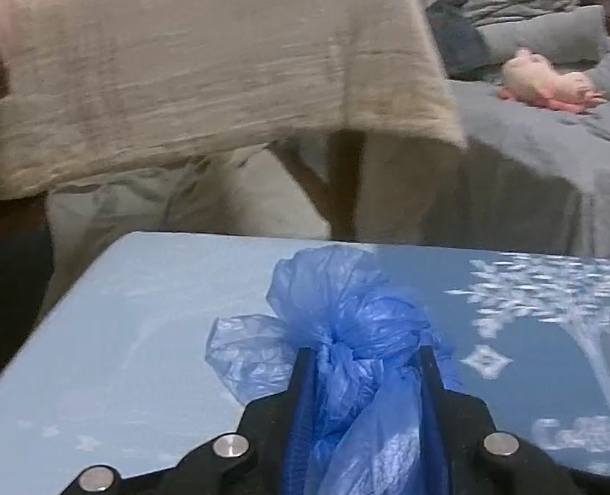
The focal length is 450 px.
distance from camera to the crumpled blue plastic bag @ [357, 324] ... 12.4 centimeters
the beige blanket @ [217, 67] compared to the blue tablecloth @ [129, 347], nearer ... the blue tablecloth
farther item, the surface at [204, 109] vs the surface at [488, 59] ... the surface at [488, 59]
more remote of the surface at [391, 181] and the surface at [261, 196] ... the surface at [261, 196]
